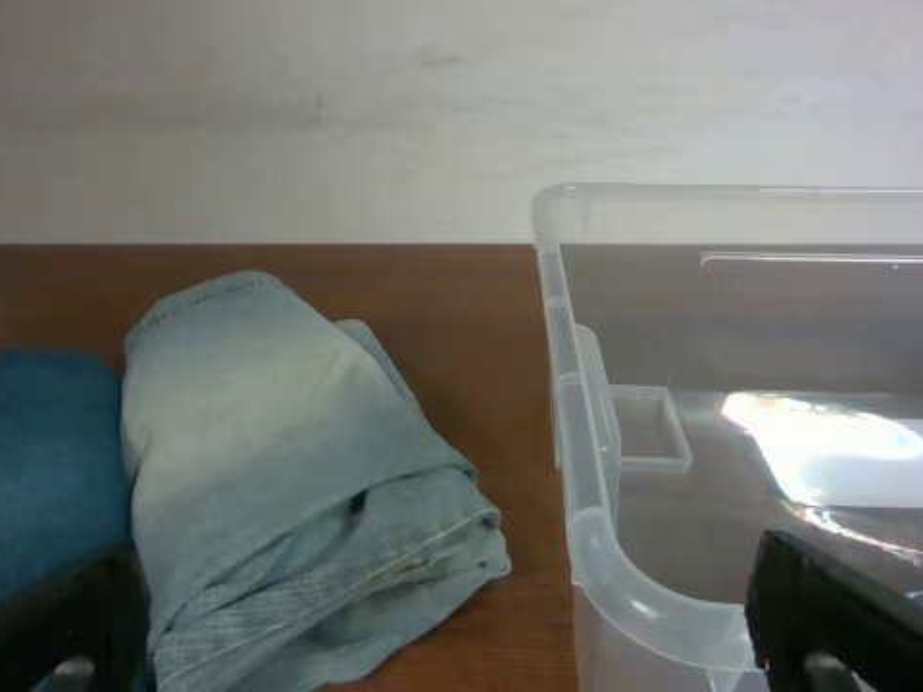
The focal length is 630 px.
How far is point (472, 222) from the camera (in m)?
0.613
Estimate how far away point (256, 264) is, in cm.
59.1
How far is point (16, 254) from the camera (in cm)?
62.0
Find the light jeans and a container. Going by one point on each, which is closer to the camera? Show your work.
Light jeans: pixel (318, 519), depth: about 26.0 cm
Container: pixel (808, 335), depth: about 37.8 cm
Comparison: 26.0 < 37.8
Answer: light jeans
